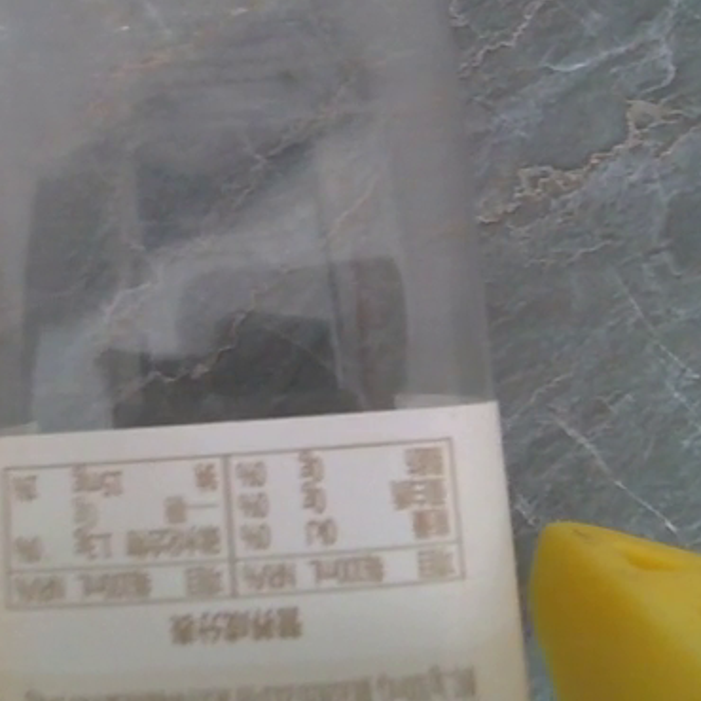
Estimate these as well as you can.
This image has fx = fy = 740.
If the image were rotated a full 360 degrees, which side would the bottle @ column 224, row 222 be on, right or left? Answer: left
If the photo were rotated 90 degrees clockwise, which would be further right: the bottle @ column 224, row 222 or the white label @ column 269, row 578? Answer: the bottle
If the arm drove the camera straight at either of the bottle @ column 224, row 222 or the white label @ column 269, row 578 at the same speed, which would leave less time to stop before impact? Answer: the white label
